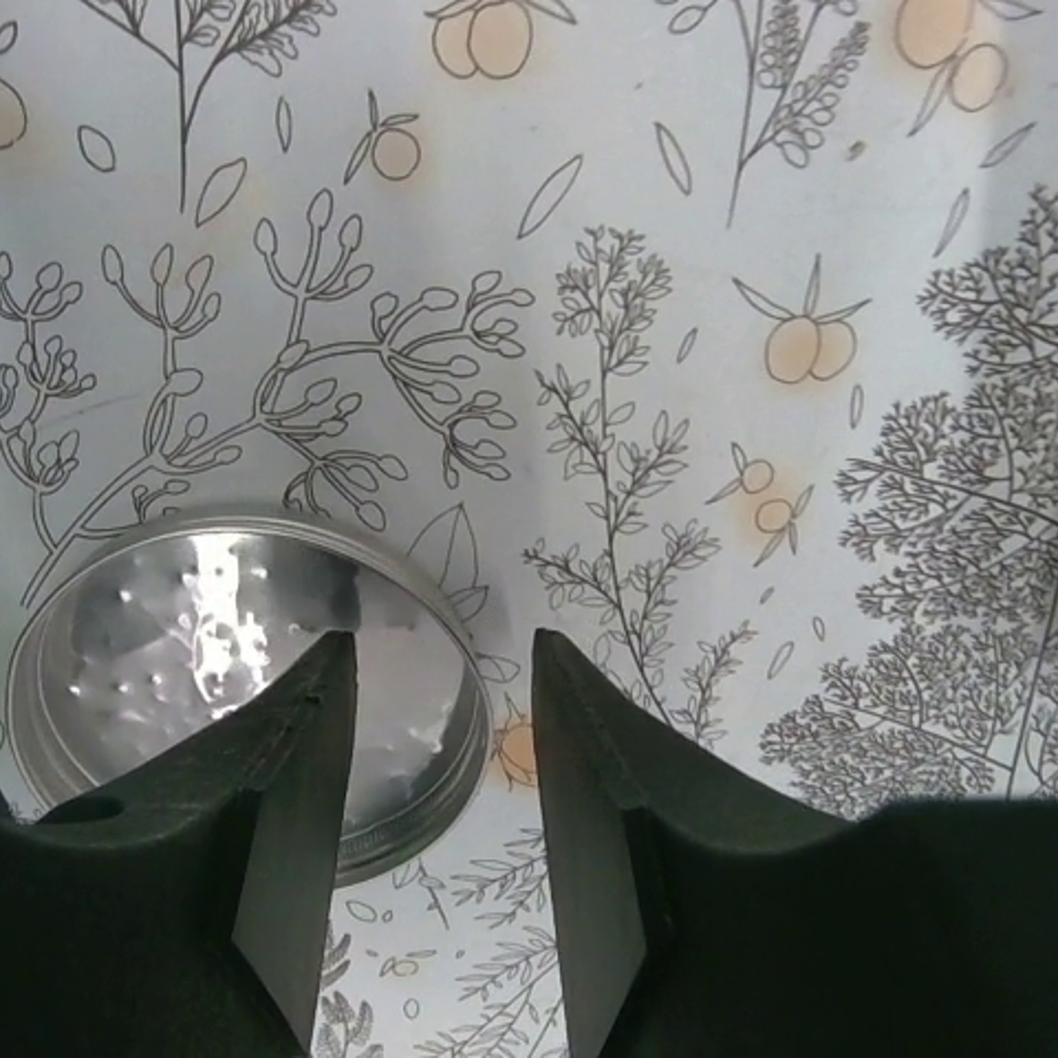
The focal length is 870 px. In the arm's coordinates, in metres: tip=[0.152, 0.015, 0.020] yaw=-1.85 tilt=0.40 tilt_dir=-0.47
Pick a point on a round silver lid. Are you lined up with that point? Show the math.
Round silver lid: at (177, 627)
Going straight down, the gripper lands at: (438, 617)
Gap right in the picture ≈ -0.048 m
Gap up in the picture ≈ -0.001 m
Picture right, in the arm's axes = (cos(yaw), sin(yaw)) = (cos(-1.85), sin(-1.85)) = (-0.276, -0.961)
Picture up, in the arm's axes = (-sin(yaw), cos(yaw)) = (0.961, -0.276)
Move = gap right * picture right + gap up * picture up = -0.048 * (-0.276, -0.961) + (-0.001) * (0.961, -0.276) = (0.012, 0.046) m
Target = tip + move = (0.152, 0.015) + (0.012, 0.046) = (0.164, 0.061) m
Length of the move = sqrt(0.012^2 + 0.046^2) = 0.048 m
Lined up (within 0.02 m)? 0.048 >= 0.02, so no
